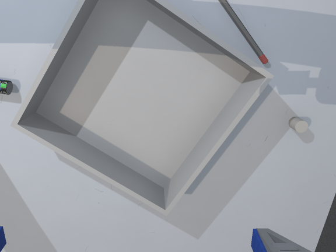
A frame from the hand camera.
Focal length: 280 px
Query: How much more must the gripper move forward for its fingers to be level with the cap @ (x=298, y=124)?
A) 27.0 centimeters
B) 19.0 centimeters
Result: A
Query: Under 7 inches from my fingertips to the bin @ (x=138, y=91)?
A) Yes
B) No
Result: B
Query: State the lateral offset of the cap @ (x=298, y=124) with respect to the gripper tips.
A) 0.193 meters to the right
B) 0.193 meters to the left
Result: A
